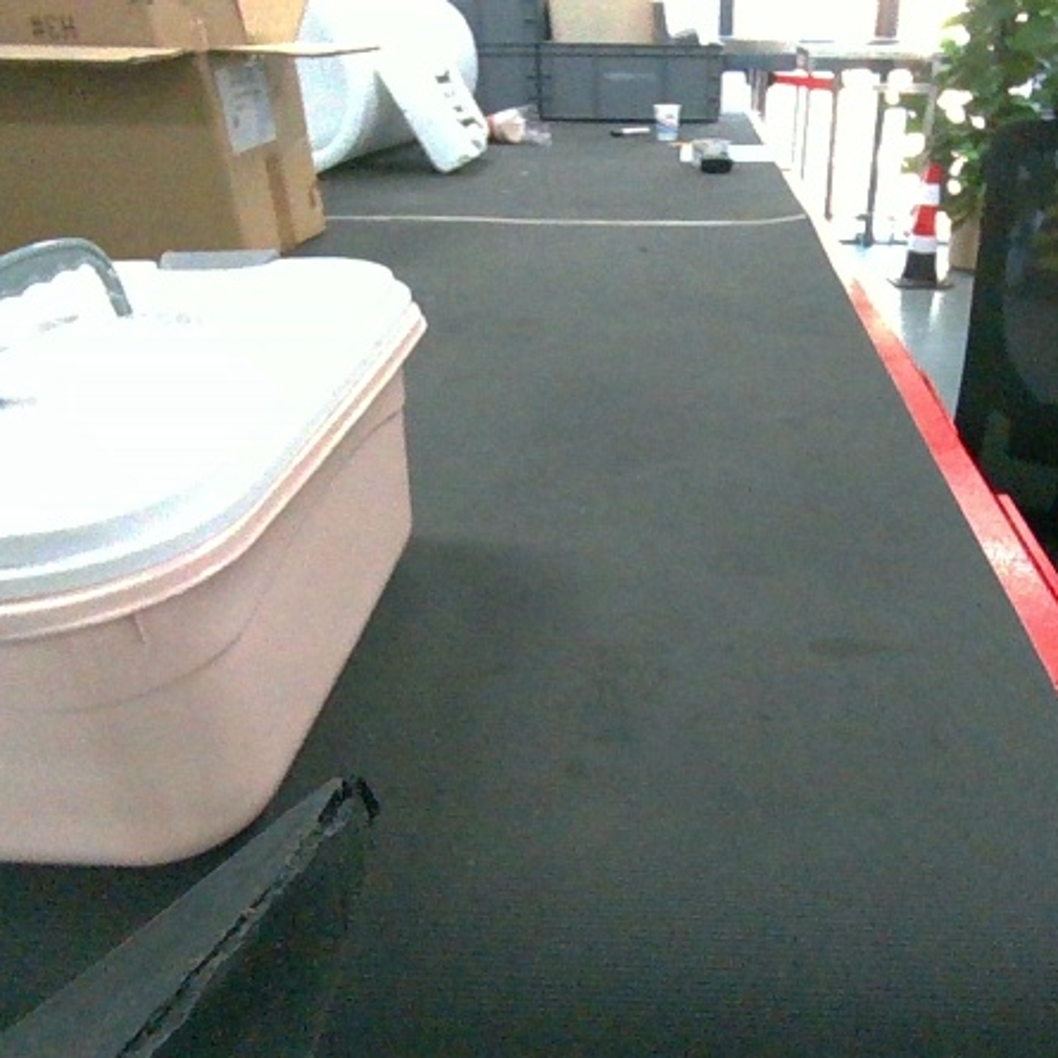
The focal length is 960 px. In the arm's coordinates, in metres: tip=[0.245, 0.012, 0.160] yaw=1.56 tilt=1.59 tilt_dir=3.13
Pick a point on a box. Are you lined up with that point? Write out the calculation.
Box: pixel (127, 645)
Spot straight below the gripper: below the image
Error right in the image ≈ -0.176 m
Error up in the image ≈ 0.165 m
Image right, in the arm's axes = (cos(yaw), sin(yaw)) = (cos(1.56), sin(1.56)) = (0.011, 1.000)
Image up, in the arm's axes = (-sin(yaw), cos(yaw)) = (-1.000, 0.011)
Move = error right · image right + error up · image up = -0.176 · (0.011, 1.000) + 0.165 · (-1.000, 0.011) = (-0.167, -0.174) m
Goal = tip + move = (0.245, 0.012) + (-0.167, -0.174) = (0.078, -0.162) m
Length of the move = √((-0.167)² + (-0.174)²) = 0.241 m
Lined up (within 0.02 m)? 0.241 ≥ 0.02, so no
